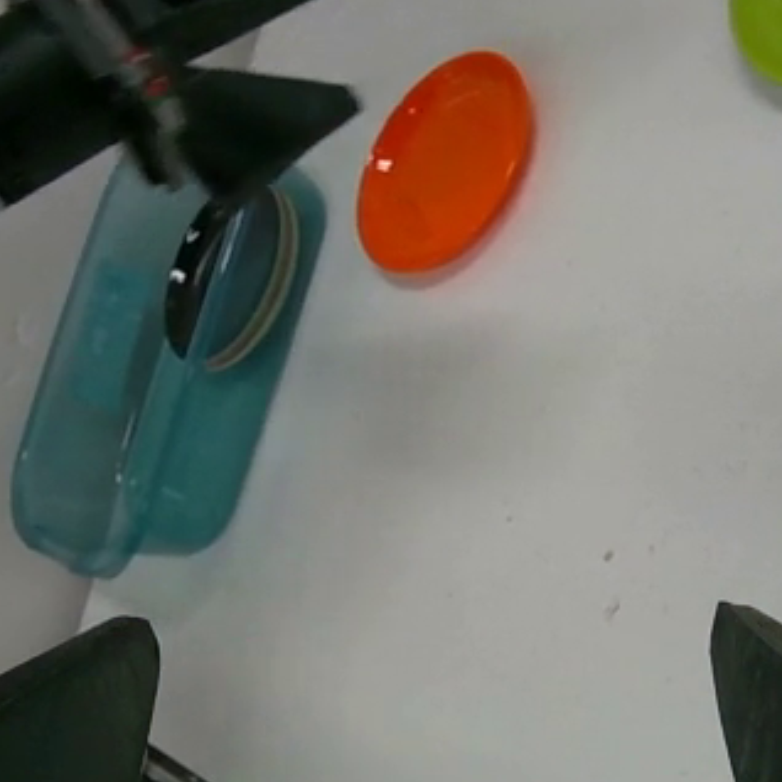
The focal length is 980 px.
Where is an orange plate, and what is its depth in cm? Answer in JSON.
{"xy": [448, 156], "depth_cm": 62.7}
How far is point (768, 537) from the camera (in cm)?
41.7
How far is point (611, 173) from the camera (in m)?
0.53
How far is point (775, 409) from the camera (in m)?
0.43
